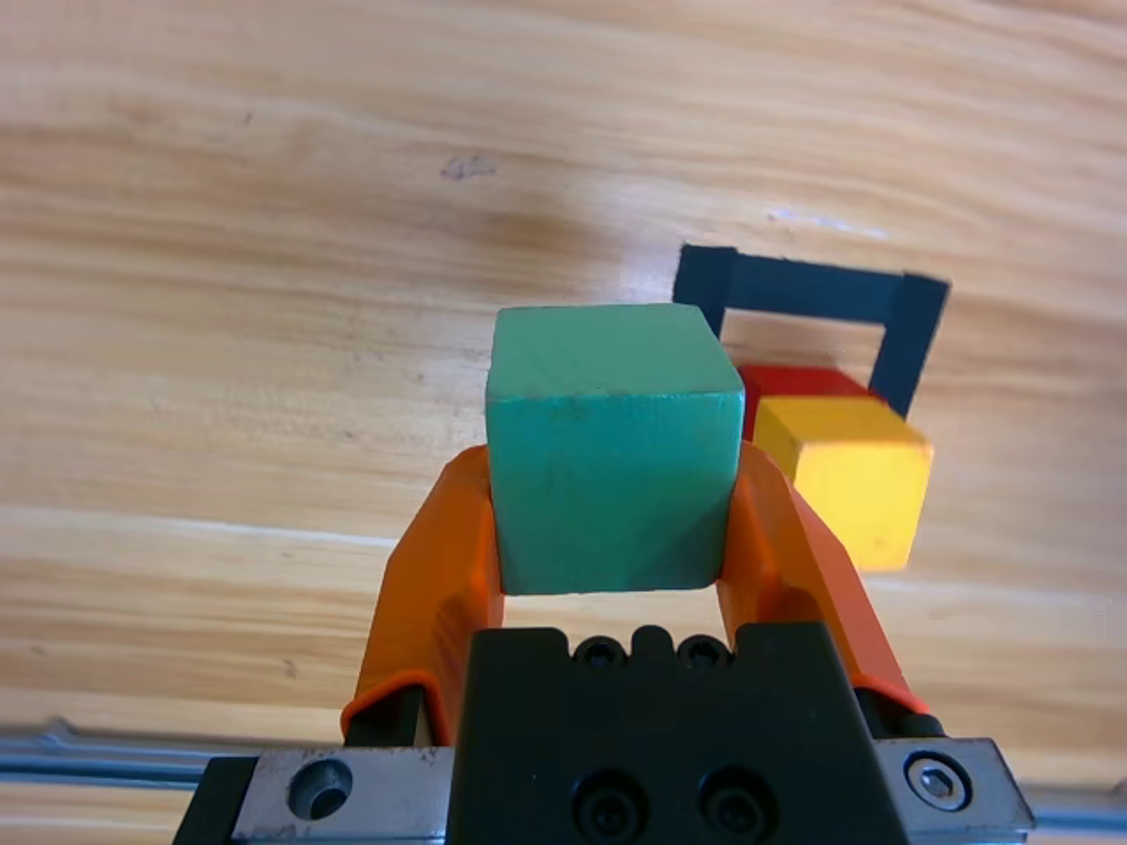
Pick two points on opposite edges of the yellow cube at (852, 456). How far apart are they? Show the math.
Physical size ~ 5.1 cm
Endpoints: (804, 398), (915, 532)
Size in the image = sqrt((915 - 804)**2 + (532 - 398)**2) = 174 px
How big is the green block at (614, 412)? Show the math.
Physical size ~ 5.1 cm
Endpoints: (612, 307), (619, 591)
Size in the image = sqrt((619 - 612)**2 + (591 - 307)**2) = 284 px
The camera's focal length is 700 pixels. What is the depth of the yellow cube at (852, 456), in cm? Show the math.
Distance = focal length * physical size / size in the image = 700 * 5.1 / 174 = 20.5 cm
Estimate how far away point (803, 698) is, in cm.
7.1
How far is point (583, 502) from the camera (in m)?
0.111
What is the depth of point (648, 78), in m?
0.223
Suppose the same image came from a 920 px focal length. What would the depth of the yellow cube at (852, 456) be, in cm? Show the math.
Distance = focal length * physical size / size in the image = 920 * 5.1 / 174 = 27.0 cm
